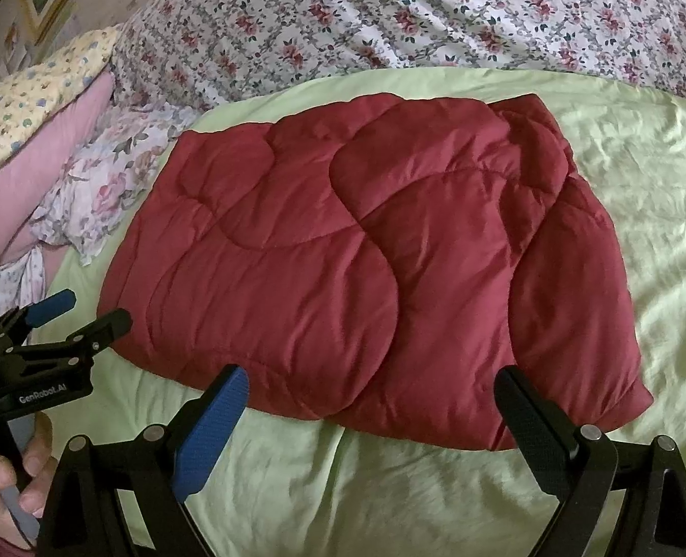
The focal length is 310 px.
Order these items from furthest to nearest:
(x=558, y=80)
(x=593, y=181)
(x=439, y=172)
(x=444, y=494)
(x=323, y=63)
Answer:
(x=323, y=63), (x=558, y=80), (x=593, y=181), (x=439, y=172), (x=444, y=494)

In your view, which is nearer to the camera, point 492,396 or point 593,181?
point 492,396

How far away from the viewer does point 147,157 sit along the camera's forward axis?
55.5 centimetres

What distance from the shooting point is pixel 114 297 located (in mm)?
258

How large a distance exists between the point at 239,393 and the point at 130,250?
284 millimetres

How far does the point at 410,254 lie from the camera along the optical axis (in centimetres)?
17.3

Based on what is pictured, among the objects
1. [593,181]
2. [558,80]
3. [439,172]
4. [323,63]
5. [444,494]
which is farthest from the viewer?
[323,63]

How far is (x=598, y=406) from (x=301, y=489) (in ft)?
0.690

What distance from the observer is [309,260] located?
19.0 centimetres

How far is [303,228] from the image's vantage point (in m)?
0.206

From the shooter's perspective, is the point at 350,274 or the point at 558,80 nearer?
the point at 350,274

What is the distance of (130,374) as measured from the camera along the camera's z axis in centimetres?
30.2

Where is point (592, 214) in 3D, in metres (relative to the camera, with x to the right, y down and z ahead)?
(0.159, -0.042, 0.151)

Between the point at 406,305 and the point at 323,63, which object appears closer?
the point at 406,305

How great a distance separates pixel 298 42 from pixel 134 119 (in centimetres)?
43.9

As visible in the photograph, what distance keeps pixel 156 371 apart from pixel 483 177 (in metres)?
0.309

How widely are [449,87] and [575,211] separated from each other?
376mm

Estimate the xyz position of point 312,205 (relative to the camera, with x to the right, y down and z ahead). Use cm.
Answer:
(-2.2, -5.1, 21.4)

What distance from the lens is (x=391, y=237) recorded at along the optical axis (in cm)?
18.4

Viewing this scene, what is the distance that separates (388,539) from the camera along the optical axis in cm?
15.3

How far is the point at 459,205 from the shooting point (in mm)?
183

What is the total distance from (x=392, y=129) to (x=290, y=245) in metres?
0.133

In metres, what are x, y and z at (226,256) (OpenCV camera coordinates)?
(-0.084, -0.016, 0.214)
